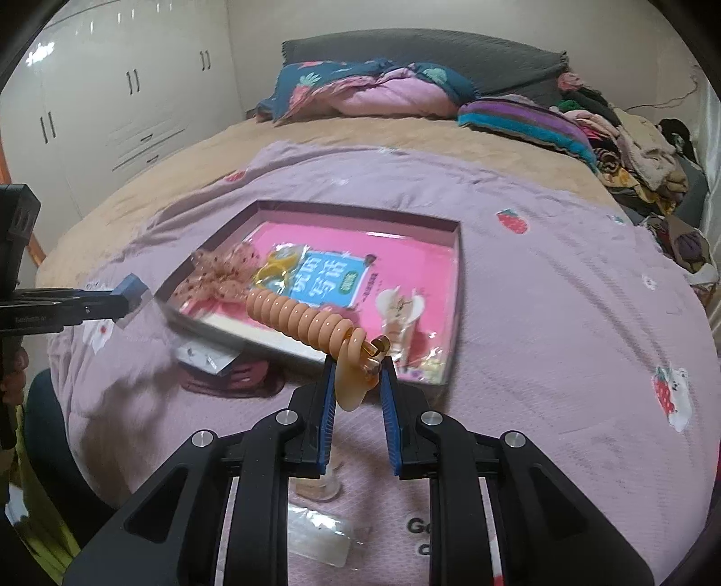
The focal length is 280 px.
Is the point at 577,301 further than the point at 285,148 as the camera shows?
No

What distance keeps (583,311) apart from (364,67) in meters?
1.358

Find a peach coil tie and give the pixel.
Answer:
[311, 325]

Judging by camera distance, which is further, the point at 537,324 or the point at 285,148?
the point at 285,148

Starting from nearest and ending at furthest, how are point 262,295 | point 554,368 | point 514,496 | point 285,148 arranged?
point 514,496, point 262,295, point 554,368, point 285,148

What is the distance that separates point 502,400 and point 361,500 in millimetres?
134

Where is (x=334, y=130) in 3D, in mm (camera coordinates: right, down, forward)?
(-88, -620, 904)

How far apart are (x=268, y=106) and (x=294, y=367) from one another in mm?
1580

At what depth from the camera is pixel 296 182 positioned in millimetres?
494

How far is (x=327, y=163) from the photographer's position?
21.80 inches

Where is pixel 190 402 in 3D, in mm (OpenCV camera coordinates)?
(-152, 96, 204)

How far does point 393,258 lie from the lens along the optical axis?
0.326m

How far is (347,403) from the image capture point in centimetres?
12.3

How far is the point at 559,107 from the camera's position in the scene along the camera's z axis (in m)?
1.089

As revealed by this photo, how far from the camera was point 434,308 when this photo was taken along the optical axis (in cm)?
26.7

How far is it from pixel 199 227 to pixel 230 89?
8.781 ft

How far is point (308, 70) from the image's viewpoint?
101.1cm

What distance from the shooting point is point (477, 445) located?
0.218 ft
